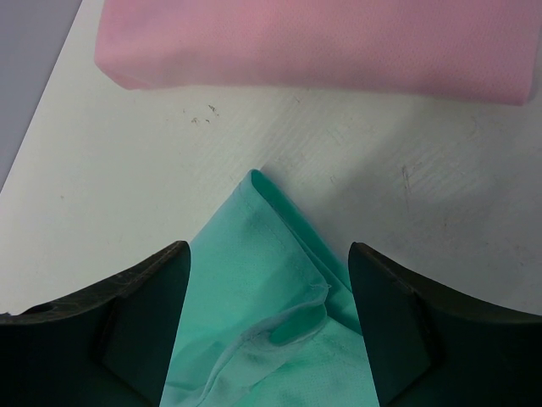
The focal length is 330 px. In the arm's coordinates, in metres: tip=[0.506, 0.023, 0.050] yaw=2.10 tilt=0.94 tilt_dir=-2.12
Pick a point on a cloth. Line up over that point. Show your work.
Cloth: pixel (269, 332)
Spot straight below the gripper: (301, 232)
Gap right in the picture ≈ -0.016 m
Gap up in the picture ≈ -0.058 m
Picture right, in the arm's axes = (cos(yaw), sin(yaw)) = (cos(2.10), sin(2.10)) = (-0.505, 0.863)
Picture up, in the arm's axes = (-sin(yaw), cos(yaw)) = (-0.863, -0.505)
Move = gap right × picture right + gap up × picture up = -0.016 × (-0.505, 0.863) + (-0.058) × (-0.863, -0.505) = (0.058, 0.015) m
New position = tip + move = (0.506, 0.023) + (0.058, 0.015) = (0.564, 0.038) m
Distance to move = √(0.058² + 0.015²) = 0.060 m
Lined up to begin with (within 0.02 m)? 0.060 ≥ 0.02, so no
